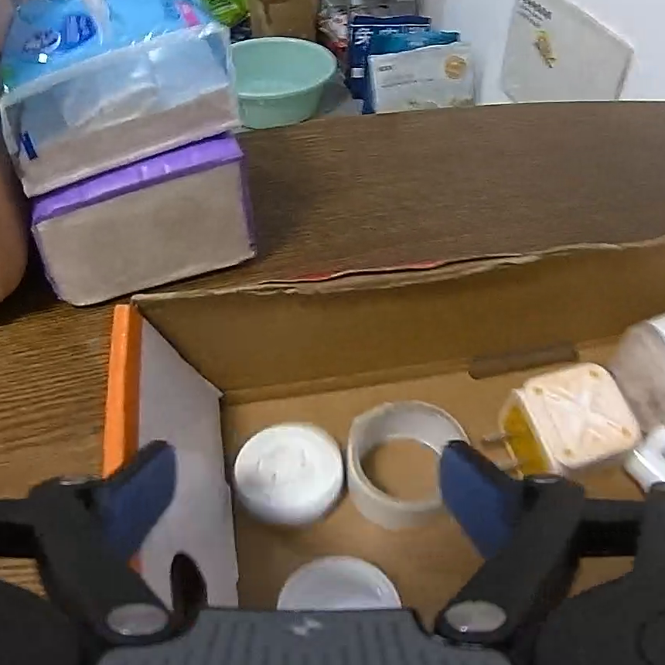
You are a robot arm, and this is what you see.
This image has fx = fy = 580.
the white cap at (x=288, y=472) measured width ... 1.6 in
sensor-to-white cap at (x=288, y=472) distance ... 8.3 in
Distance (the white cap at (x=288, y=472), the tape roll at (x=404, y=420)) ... 1.9 in
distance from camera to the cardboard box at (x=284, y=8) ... 72.5 in
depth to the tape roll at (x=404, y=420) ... 8.4 in
